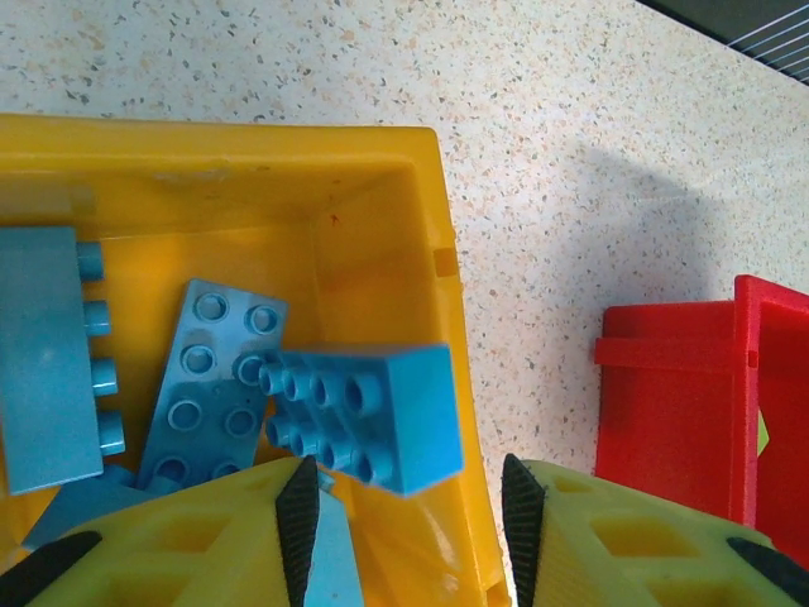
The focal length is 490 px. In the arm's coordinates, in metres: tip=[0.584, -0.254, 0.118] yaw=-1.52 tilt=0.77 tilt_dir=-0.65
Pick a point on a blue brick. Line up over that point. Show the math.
Blue brick: at (211, 404)
Spot straight below the gripper: (374, 467)
Offset right in the image ≈ -0.024 m
Offset up in the image ≈ 0.009 m
Image right, in the arm's axes = (cos(yaw), sin(yaw)) = (cos(-1.52), sin(-1.52)) = (0.051, -0.999)
Image up, in the arm's axes = (-sin(yaw), cos(yaw)) = (0.999, 0.051)
Move = offset right × image right + offset up × image up = -0.024 × (0.051, -0.999) + 0.009 × (0.999, 0.051) = (0.008, 0.024) m
Goal = tip + move = (0.584, -0.254) + (0.008, 0.024) = (0.592, -0.230) m
Length of the move = √(0.008² + 0.024²) = 0.025 m
Lined up to begin with (within 0.02 m)? 0.025 ≥ 0.02, so no
